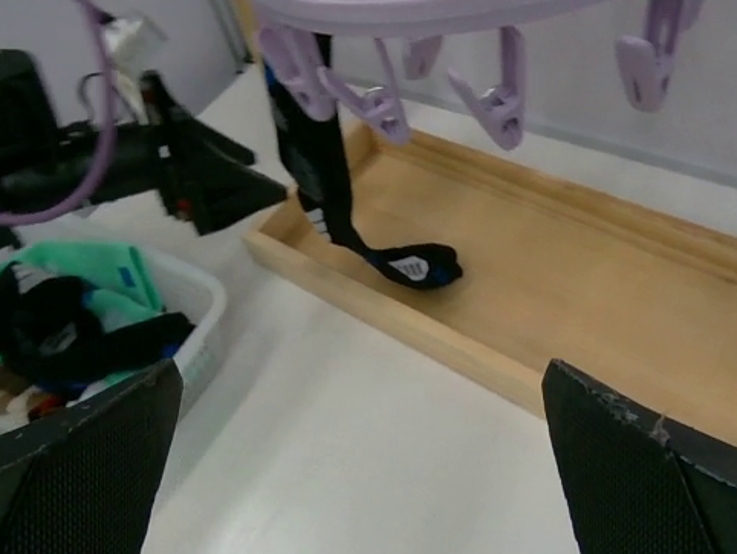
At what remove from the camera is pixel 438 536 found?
49.7cm

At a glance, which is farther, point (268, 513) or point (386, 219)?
point (386, 219)

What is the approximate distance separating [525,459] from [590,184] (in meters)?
0.346

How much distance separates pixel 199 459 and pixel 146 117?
32.6 centimetres

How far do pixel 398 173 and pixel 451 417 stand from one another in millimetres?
334

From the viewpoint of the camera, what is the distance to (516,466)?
0.520 meters

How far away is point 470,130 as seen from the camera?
2.616ft

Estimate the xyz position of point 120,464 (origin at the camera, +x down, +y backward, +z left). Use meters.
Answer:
(0.036, -0.113, 0.047)

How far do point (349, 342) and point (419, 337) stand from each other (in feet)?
0.285

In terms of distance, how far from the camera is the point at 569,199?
0.641m

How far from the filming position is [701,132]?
670 millimetres

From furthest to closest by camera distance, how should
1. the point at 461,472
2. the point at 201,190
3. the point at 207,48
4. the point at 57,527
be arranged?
the point at 207,48
the point at 461,472
the point at 201,190
the point at 57,527

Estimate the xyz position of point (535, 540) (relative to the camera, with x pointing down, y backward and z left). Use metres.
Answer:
(0.216, -0.481, -0.137)

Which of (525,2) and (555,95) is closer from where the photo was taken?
(525,2)

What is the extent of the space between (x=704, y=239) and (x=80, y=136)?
0.555 metres

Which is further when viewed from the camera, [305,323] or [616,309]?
[305,323]

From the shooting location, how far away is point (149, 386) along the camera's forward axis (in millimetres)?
127

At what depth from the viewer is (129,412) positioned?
117 mm

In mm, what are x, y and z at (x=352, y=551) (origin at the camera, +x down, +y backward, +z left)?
(234, -503, 14)

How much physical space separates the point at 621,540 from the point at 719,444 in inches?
1.03

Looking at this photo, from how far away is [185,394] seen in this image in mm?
589

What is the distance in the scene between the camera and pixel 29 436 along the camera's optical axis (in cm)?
9.4

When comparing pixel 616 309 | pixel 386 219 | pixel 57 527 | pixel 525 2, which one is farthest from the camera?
pixel 386 219
